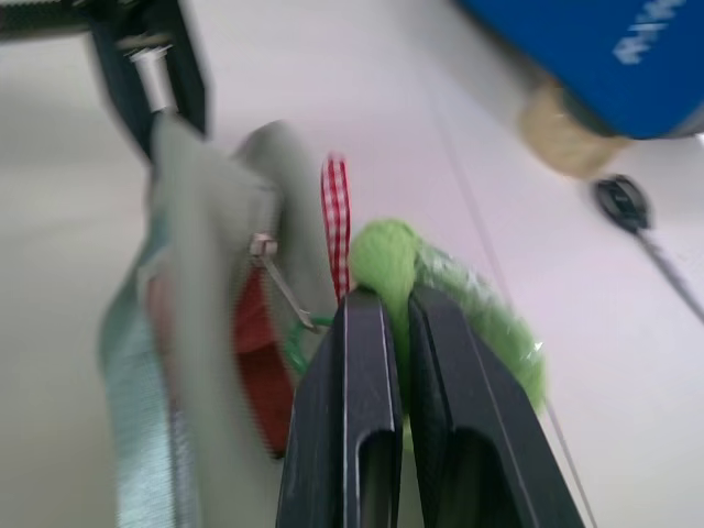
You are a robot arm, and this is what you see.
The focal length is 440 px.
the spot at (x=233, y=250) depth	12 centimetres
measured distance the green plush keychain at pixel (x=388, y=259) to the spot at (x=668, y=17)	40 centimetres
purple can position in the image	not in view
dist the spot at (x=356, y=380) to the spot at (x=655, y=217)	49 centimetres
